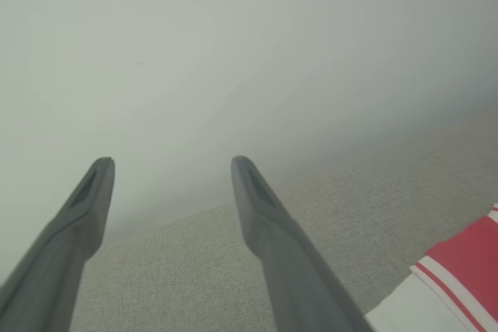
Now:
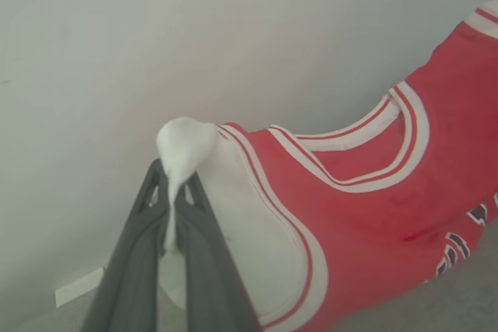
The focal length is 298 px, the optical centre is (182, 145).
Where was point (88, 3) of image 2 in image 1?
[180, 16]
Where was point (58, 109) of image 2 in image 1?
[157, 92]
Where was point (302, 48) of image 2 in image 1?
[350, 40]
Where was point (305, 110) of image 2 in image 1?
[359, 95]
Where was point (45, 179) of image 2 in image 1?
[144, 146]
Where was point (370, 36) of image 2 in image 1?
[418, 27]
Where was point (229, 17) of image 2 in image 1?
[282, 18]
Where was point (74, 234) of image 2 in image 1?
[162, 195]
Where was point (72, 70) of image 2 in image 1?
[167, 63]
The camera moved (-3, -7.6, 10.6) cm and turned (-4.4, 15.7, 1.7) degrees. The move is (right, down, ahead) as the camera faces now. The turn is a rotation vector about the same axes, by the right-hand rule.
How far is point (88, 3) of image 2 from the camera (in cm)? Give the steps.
Same point in image 1: (180, 16)
Lens distortion: small
With the camera's turn undone = (180, 16) rotated by (4.4, -15.7, -1.7) degrees = (90, -17)
Disparity in y = -17 − 3 = -20 px
Pixels from centre = -17 − 145 = -162 px
Depth = (focal length × move down − pixels from centre × move ahead) / disparity = (298 × (-7.6) − (-162) × 10.6) / (-20) = (-2264.8 − (-1717.2)) / (-20) = -547.6 / (-20) = 27.4 cm
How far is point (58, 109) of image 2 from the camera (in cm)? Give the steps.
Same point in image 1: (157, 92)
Lens distortion: small
With the camera's turn undone = (157, 92) rotated by (4.4, -15.7, -1.7) degrees = (67, 66)
Disparity in y = 66 − 109 = -43 px
Pixels from centre = 66 − 145 = -79 px
Depth = (focal length × move down − pixels from centre × move ahead) / disparity = (298 × (-7.6) − (-79) × 10.6) / (-43) = (-2264.8 − (-837.4)) / (-43) = -1427.4 / (-43) = 33.2 cm
